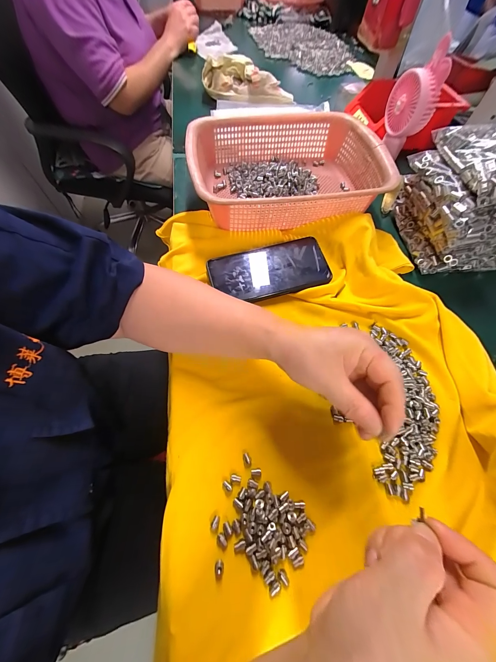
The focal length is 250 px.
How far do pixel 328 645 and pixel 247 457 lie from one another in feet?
0.437

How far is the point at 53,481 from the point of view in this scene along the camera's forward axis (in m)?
0.202

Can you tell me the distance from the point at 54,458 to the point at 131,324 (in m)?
0.135

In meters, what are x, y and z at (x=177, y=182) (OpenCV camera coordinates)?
(-0.122, -0.257, 0.427)

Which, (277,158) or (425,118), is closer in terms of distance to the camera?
(425,118)

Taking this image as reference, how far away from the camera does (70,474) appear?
0.218m

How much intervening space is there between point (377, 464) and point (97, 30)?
104.4 centimetres

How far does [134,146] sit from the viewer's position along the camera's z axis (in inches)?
33.88

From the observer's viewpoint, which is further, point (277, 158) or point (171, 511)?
point (277, 158)

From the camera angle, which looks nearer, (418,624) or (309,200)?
(418,624)

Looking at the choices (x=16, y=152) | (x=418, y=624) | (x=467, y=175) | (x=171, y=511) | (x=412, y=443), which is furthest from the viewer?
(x=16, y=152)

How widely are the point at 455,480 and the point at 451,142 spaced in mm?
402

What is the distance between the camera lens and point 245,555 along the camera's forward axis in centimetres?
21.5

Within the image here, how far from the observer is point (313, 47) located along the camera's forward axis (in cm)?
77.7

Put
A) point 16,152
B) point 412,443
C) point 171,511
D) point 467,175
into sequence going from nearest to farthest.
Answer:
1. point 171,511
2. point 412,443
3. point 467,175
4. point 16,152

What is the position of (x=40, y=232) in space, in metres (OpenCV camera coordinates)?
(-0.173, -0.082, 0.205)

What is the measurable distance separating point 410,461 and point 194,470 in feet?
0.719

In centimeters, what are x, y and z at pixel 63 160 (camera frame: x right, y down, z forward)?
(-65.8, -61.0, 88.0)

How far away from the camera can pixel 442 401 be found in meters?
0.284

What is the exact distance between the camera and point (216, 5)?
930 mm

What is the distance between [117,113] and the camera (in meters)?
0.755

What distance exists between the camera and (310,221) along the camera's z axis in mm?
372

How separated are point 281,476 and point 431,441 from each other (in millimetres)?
165
